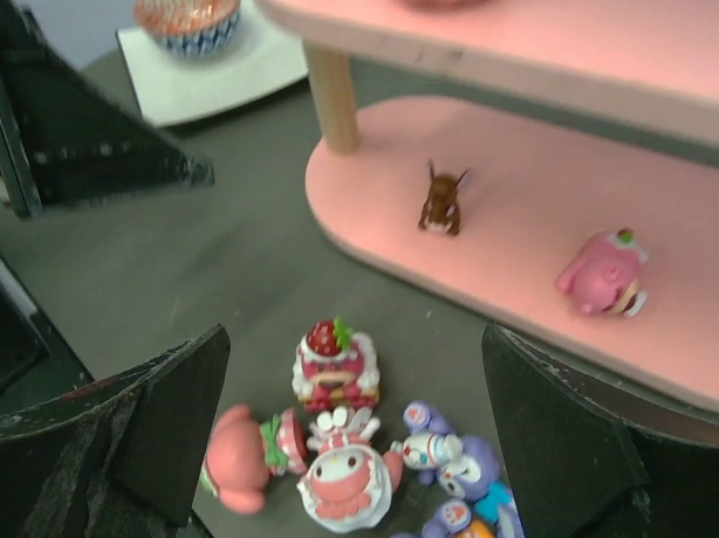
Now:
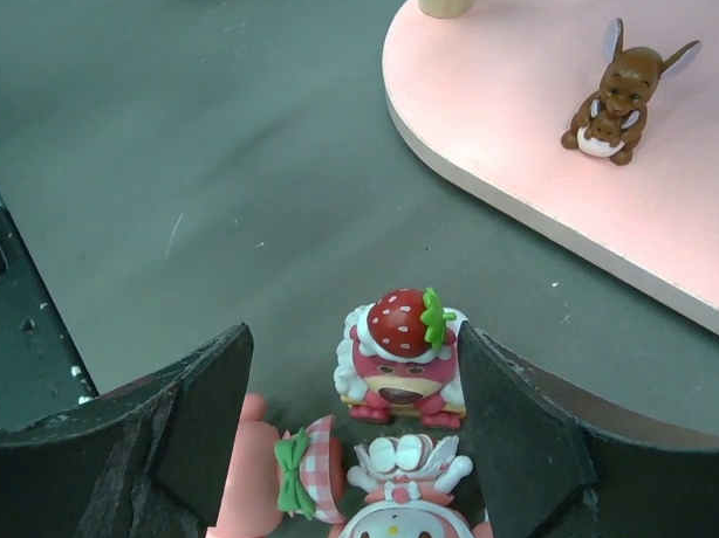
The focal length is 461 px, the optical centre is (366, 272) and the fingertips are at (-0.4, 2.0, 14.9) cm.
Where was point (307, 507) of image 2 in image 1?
[283, 459]
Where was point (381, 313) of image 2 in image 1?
[312, 334]
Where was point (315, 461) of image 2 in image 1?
[285, 431]
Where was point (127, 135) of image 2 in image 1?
[129, 250]
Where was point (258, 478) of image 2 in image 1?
[251, 450]
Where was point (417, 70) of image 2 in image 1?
[327, 189]
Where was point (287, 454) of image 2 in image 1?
[268, 431]
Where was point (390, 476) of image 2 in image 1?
[331, 434]
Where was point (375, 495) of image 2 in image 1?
[323, 447]
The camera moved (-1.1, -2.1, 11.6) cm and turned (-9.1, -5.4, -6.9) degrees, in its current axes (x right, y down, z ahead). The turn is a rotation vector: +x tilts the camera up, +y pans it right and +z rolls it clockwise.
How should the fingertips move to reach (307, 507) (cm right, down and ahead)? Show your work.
In image 1: (283, 459)
Lens distortion: small
Corrected for the turn = (283, 459) rotated by (9.1, 5.4, 6.9) degrees = (314, 369)
Parallax in y = 369 - 507 = -138 px
Pixels from centre = 369 - 272 = 97 px
Depth = (focal length × move down - pixels from centre × move ahead) / parallax = (461 × (-2.1) - 97 × 11.6) / (-138) = (-968.1 - 1125.2) / (-138) = -2093.3 / (-138) = 15.2 cm
Right of the camera = (x - centre x) × depth / focal length = (307 - 366) × 15.2 / 461 = -1.9 cm
Down from the camera = (y - centre y) × depth / focal length = (507 - 272) × 15.2 / 461 = 7.7 cm
From the fingertips = (right, down, depth) - fingertips = (-1.9, 7.7, 15.2) - (-0.4, 2.0, 14.9) = (-1.5, 5.7, 0.3) cm
Between the fingers? no
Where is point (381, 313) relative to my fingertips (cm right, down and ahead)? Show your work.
In image 1: (312, 334)
Lens distortion: small
Corrected for the turn = (312, 334) rotated by (9.1, 5.4, 6.9) degrees = (353, 256)
Parallax in y = 256 - 313 = -57 px
Pixels from centre = 256 - 272 = -16 px
Depth = (focal length × move down - pixels from centre × move ahead) / parallax = (461 × (-2.1) - (-16) × 11.6) / (-57) = (-968.1 - (-185.6)) / (-57) = -782.5 / (-57) = 13.7 cm
Right of the camera = (x - centre x) × depth / focal length = (381 - 366) × 13.7 / 461 = 0.4 cm
Down from the camera = (y - centre y) × depth / focal length = (313 - 272) × 13.7 / 461 = 1.2 cm
From the fingertips = (right, down, depth) - fingertips = (0.4, 1.2, 13.7) - (-0.4, 2.0, 14.9) = (0.8, -0.8, -1.2) cm
Between the fingers? maybe
